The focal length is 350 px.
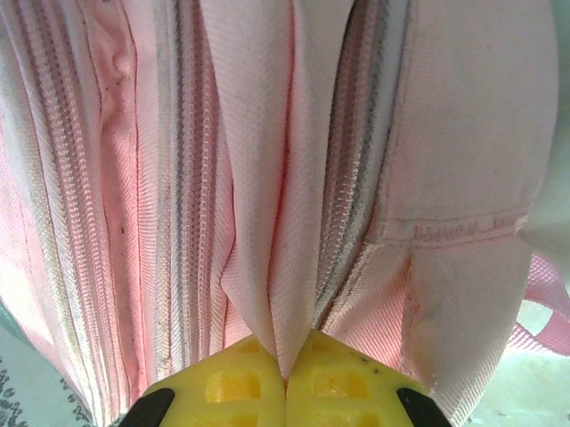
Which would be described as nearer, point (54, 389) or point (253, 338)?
point (253, 338)

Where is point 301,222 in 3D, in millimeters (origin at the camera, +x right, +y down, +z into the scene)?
(3, 1, 70)

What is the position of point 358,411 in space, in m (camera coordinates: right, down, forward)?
(0.012, 0.033, 0.058)

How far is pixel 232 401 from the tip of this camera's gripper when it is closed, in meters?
0.034

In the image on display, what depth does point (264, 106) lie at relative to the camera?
64 millimetres

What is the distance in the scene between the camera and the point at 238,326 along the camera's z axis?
0.332ft

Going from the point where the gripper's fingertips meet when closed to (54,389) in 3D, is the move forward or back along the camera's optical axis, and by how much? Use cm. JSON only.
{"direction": "forward", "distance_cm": 53.2}

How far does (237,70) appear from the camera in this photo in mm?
62

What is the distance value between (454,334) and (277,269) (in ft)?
0.158

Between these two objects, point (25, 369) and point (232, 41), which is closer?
point (232, 41)

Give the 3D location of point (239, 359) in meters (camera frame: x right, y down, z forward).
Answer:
(-0.010, 0.030, 0.074)

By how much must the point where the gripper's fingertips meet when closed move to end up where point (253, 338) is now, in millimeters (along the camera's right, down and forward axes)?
(-8, -6, -9)

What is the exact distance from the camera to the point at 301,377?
6.8 cm

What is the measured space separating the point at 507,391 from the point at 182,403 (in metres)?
0.160

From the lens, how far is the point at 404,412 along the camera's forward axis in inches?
2.22

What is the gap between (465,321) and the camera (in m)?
0.085

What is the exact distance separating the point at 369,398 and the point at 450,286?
0.125ft

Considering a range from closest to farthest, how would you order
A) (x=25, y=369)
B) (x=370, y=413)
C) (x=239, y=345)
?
(x=370, y=413), (x=239, y=345), (x=25, y=369)

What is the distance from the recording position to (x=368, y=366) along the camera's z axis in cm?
7.0

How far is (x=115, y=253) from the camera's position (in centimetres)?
10.9

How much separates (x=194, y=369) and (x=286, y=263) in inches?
1.11

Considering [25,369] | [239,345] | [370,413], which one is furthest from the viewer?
[25,369]

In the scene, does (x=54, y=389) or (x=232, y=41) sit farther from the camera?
(x=54, y=389)

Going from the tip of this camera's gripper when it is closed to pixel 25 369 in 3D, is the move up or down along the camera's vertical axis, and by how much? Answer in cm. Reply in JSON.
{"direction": "down", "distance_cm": 23.5}

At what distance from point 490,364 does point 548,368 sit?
0.266 feet

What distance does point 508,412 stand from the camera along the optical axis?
159mm
